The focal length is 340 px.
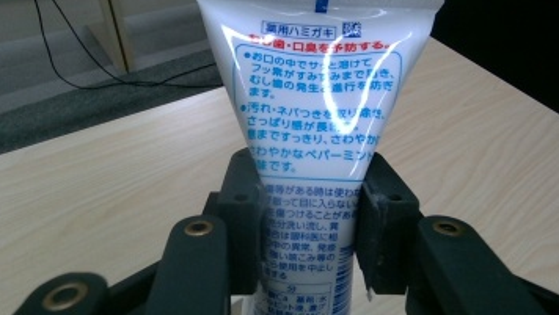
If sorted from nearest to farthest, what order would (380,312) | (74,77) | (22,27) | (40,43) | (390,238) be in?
(390,238) < (380,312) < (22,27) < (74,77) < (40,43)

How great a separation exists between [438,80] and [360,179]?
17.55 inches

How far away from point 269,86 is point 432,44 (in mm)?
534

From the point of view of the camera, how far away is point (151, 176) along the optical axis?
0.316m

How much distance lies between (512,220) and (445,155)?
0.287 feet

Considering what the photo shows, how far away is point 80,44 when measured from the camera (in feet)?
4.569

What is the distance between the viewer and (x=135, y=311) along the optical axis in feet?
0.213

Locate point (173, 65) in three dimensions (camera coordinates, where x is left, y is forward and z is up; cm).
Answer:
(45.7, 145.2, 39.9)

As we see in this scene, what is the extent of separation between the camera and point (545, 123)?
433 mm

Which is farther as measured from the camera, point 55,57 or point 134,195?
point 55,57

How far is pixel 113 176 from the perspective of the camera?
311 millimetres

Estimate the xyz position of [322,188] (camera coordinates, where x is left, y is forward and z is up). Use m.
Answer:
(-0.011, 0.086, -0.008)

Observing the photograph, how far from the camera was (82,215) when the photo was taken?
0.282 meters

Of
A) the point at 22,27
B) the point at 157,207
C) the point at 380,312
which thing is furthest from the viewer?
the point at 22,27

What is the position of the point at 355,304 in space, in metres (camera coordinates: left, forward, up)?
(-0.058, 0.261, -0.112)

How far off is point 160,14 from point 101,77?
0.549 metres

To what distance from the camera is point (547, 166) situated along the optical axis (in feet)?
1.250

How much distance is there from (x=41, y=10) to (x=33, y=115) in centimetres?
35.8

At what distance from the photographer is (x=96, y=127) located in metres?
0.345

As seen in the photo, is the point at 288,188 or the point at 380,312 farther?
the point at 380,312

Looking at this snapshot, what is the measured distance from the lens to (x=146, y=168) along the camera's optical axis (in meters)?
0.321

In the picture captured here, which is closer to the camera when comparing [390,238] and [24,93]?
[390,238]

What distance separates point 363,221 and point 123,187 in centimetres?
27.2
